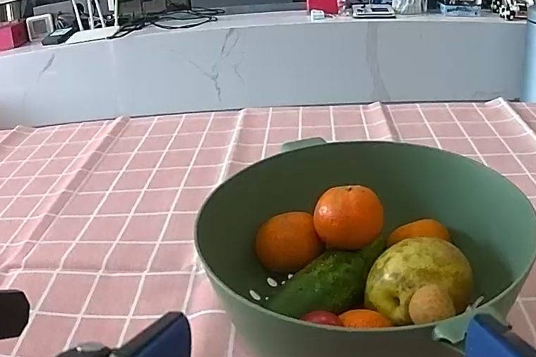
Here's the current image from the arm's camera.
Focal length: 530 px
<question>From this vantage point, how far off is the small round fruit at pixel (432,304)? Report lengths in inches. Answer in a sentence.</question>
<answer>The distance from the camera to the small round fruit at pixel (432,304) is 10.1 in.</answer>
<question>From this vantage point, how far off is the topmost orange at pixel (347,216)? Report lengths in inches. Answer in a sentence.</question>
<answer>The distance from the camera to the topmost orange at pixel (347,216) is 12.3 in.</answer>
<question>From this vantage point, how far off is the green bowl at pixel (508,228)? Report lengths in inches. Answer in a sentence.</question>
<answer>The distance from the camera to the green bowl at pixel (508,228) is 12.4 in.</answer>
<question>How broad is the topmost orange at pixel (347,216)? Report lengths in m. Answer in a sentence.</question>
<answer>Width-wise, the topmost orange at pixel (347,216) comes in at 0.043 m.</answer>
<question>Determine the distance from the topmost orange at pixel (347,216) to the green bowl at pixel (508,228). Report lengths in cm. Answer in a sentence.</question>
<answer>Measured in 3D, the distance from the topmost orange at pixel (347,216) to the green bowl at pixel (508,228) is 10.1 cm.</answer>
